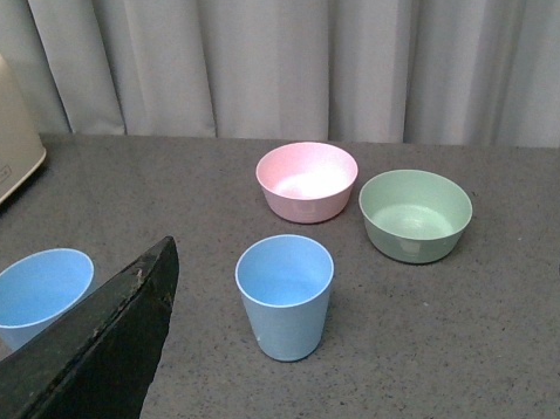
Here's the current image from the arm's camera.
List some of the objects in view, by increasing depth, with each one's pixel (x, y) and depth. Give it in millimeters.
- blue cup: [284, 282]; 415 mm
- green bowl: [410, 215]; 546 mm
- pink bowl: [302, 181]; 604 mm

